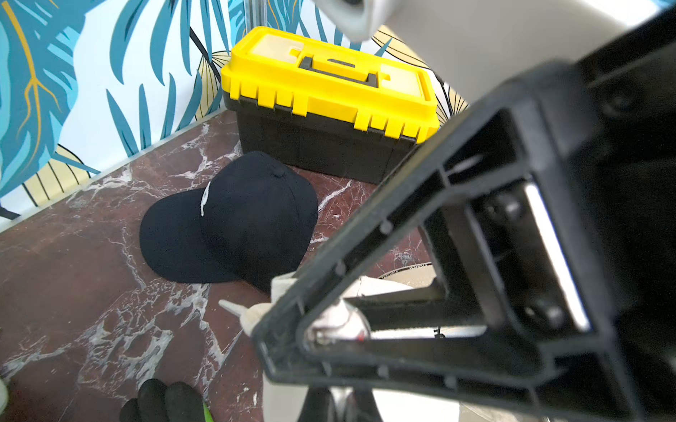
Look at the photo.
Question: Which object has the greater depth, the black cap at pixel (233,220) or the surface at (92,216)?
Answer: surface at (92,216)

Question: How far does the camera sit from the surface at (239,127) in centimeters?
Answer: 43.9

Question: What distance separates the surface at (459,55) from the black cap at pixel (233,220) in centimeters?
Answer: 27.8

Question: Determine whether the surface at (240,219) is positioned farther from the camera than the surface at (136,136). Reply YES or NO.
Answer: NO

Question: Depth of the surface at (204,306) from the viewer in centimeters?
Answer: 31.2

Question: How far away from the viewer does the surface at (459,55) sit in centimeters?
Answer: 7.8

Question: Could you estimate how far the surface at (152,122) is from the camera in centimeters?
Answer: 47.4

